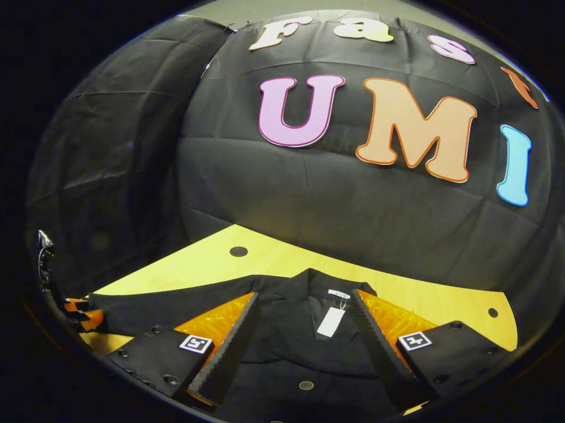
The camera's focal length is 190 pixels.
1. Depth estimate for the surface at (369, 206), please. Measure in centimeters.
From the viewpoint of this photo, the surface at (369, 206) is 53.6 cm away.
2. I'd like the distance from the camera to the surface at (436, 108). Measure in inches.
From the viewpoint of this photo, the surface at (436, 108) is 13.4 in away.
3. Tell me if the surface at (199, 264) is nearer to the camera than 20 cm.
no
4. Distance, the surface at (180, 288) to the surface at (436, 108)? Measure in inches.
The surface at (180, 288) and the surface at (436, 108) sit about 33.7 in from each other.
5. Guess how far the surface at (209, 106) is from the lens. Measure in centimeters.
The z-distance from the camera to the surface at (209, 106) is 70.9 cm.
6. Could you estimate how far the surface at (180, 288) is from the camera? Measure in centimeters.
The z-distance from the camera to the surface at (180, 288) is 37.7 cm.
